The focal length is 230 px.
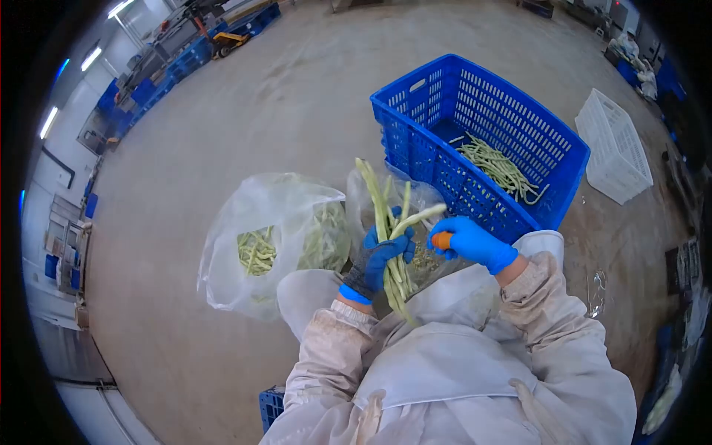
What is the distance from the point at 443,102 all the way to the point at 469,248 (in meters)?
0.93

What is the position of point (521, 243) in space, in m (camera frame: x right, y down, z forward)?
(0.345, 0.020, 0.443)

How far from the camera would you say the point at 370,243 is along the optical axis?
15.41 inches

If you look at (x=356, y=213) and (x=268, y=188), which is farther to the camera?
(x=356, y=213)

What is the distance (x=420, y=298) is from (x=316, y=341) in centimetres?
38.1

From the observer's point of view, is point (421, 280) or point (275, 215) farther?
point (421, 280)

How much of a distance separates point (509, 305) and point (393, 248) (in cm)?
21.1

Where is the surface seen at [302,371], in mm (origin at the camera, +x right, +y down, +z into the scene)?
(-107, 213, 299)

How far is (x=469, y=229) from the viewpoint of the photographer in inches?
12.79

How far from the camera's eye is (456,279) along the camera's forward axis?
0.61 metres

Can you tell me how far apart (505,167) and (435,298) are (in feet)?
2.36

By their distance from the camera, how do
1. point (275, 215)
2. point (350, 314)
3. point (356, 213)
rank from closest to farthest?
point (350, 314)
point (275, 215)
point (356, 213)

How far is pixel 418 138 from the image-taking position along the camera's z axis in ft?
2.11

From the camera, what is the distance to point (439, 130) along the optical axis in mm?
1056

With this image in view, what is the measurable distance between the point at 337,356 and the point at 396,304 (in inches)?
5.81

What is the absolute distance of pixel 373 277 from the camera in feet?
1.21

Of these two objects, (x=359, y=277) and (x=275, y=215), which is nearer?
(x=359, y=277)

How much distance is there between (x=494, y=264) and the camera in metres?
0.30

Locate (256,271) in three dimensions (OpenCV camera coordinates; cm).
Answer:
(-38.9, 12.6, 70.5)

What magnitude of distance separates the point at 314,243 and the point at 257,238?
0.26 meters

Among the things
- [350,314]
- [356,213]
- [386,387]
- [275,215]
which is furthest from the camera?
[356,213]

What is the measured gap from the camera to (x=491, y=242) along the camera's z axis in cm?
30.5

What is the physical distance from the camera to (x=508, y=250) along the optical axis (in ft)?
0.95
